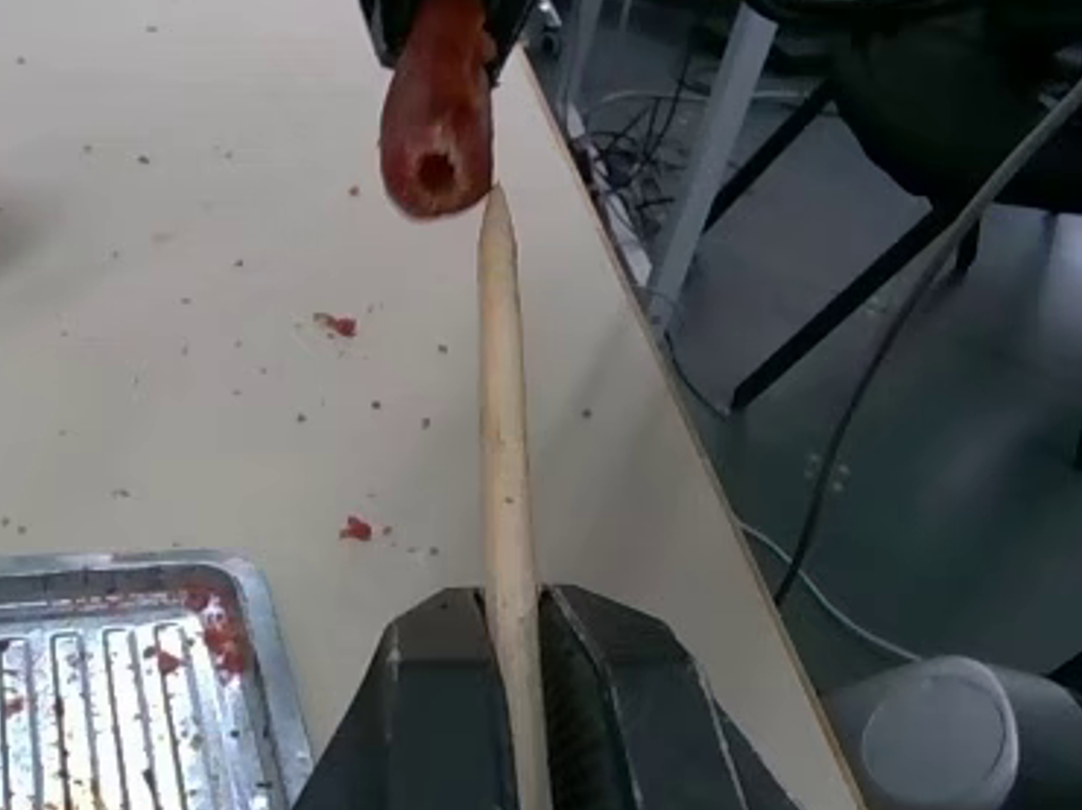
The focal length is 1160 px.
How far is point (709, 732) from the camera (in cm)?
7.3
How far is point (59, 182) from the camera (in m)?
0.419
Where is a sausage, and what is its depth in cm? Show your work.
Location: (440, 121)
Edge pixels: (391, 85), (490, 87)
Span in the image = sqrt((490 - 391)**2 + (87 - 85)**2) = 99 px
Real span ~ 1.3 cm
Distance = focal length * real span / span in the image = 1160 * 1.3 / 99 = 15.2 cm
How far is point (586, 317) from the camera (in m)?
0.401
